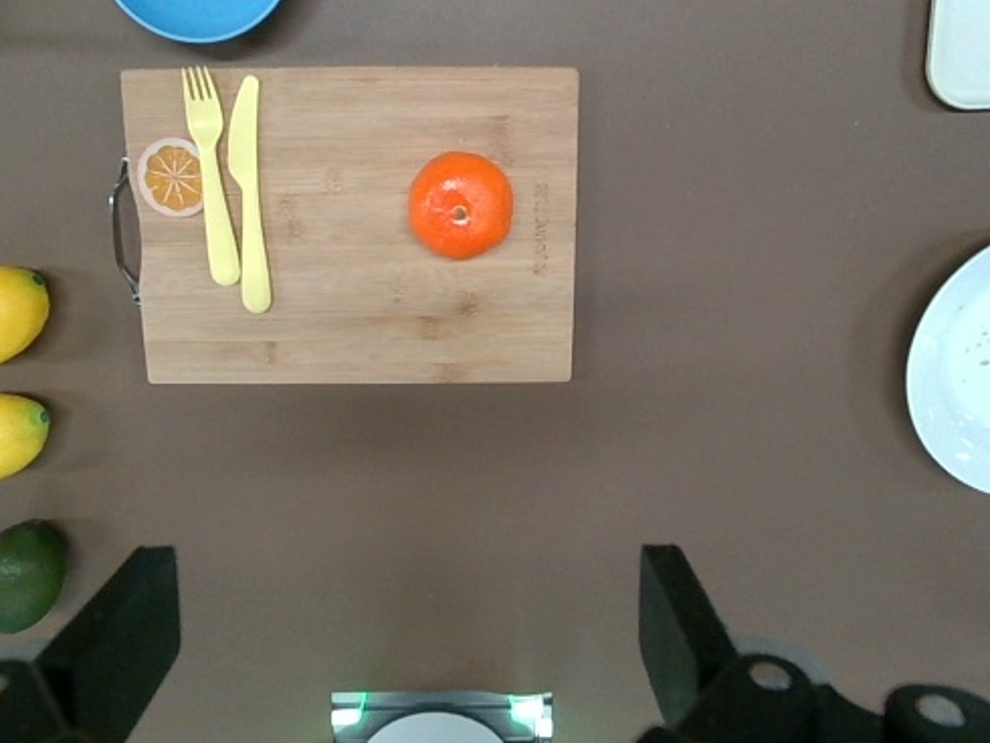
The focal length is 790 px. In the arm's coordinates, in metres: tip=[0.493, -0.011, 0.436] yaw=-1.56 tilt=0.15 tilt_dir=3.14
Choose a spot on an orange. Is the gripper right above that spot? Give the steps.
Orange: at (461, 192)
Where the gripper would land: (445, 229)
Gap right in the picture ≈ 0.011 m
Gap up in the picture ≈ 0.025 m
Picture right, in the arm's axes = (cos(yaw), sin(yaw)) = (cos(-1.56), sin(-1.56)) = (0.011, -1.000)
Picture up, in the arm's axes = (-sin(yaw), cos(yaw)) = (1.000, 0.011)
Move = gap right * picture right + gap up * picture up = 0.011 * (0.011, -1.000) + 0.025 * (1.000, 0.011) = (0.025, -0.011) m
Target = tip + move = (0.493, -0.011) + (0.025, -0.011) = (0.518, -0.022) m
Length of the move = sqrt(0.025^2 + (-0.011)^2) = 0.027 m
Lined up (within 0.02 m)? 0.027 >= 0.02, so no
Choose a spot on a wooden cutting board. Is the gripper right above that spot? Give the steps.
Wooden cutting board: at (370, 309)
Where the gripper would land: (445, 229)
Gap right in the picture ≈ -0.060 m
Gap up in the picture ≈ -0.070 m
Picture right, in the arm's axes = (cos(yaw), sin(yaw)) = (cos(-1.56), sin(-1.56)) = (0.011, -1.000)
Picture up, in the arm's axes = (-sin(yaw), cos(yaw)) = (1.000, 0.011)
Move = gap right * picture right + gap up * picture up = -0.060 * (0.011, -1.000) + (-0.070) * (1.000, 0.011) = (-0.071, 0.059) m
Target = tip + move = (0.493, -0.011) + (-0.071, 0.059) = (0.422, 0.048) m
Length of the move = sqrt((-0.071)^2 + 0.059^2) = 0.092 m
Lined up (within 0.02 m)? 0.092 >= 0.02, so no
